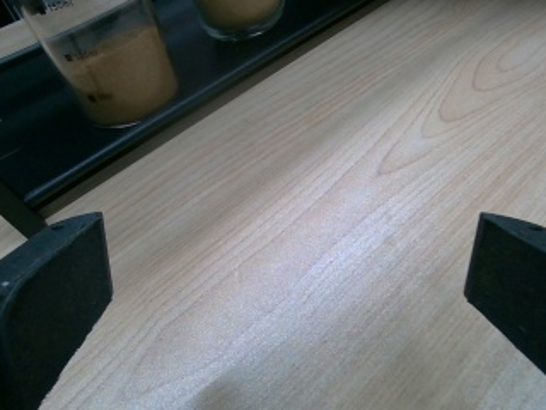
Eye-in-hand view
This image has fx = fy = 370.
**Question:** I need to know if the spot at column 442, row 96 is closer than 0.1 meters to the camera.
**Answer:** no

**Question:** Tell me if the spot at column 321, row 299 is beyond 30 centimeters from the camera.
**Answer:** no

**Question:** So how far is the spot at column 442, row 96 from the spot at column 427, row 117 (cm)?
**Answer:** 2.5 centimeters

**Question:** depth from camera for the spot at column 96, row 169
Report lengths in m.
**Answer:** 0.240 meters

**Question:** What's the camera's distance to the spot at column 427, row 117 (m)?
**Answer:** 0.233 meters

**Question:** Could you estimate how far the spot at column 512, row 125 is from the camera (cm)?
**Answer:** 21.3 centimeters

